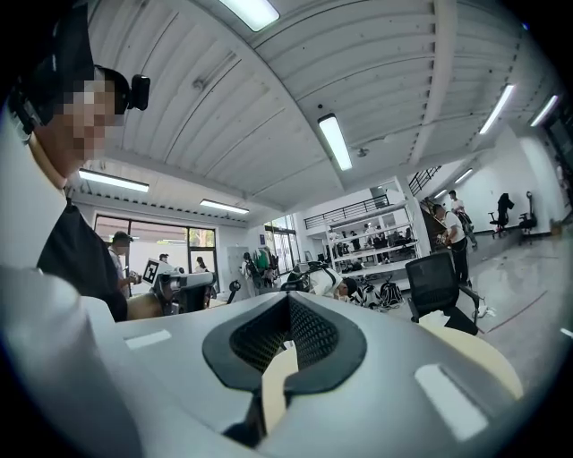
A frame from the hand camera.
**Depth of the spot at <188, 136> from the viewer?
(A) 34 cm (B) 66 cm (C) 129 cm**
C

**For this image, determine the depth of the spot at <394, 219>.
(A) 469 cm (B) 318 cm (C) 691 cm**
C

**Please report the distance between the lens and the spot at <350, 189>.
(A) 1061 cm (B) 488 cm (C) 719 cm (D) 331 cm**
D

